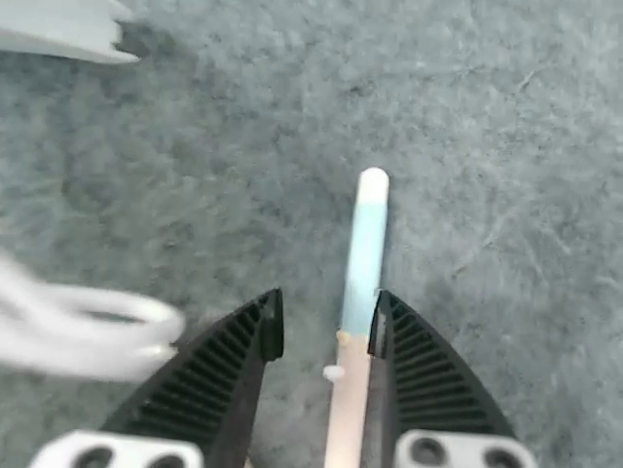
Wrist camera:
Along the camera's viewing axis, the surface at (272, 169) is 0.176 m out.
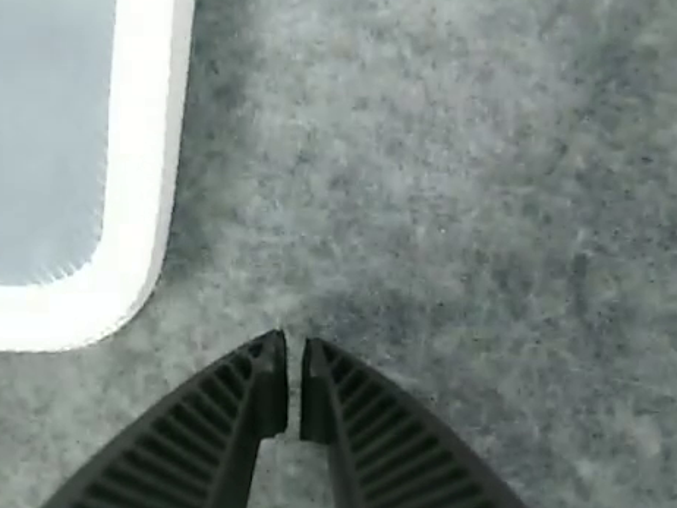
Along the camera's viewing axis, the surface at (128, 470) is 0.093 m out.
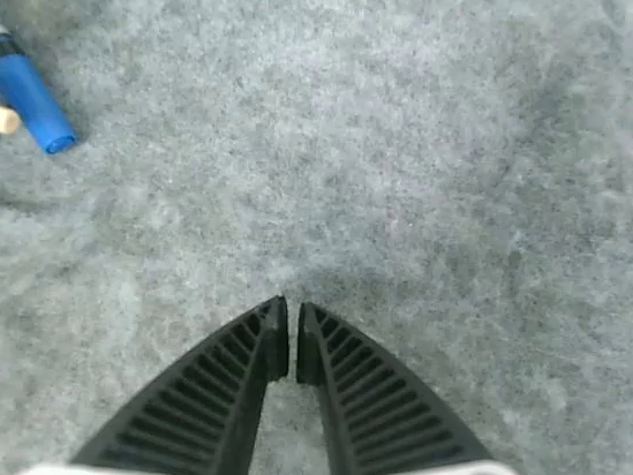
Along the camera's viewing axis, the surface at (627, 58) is 0.174 m out.
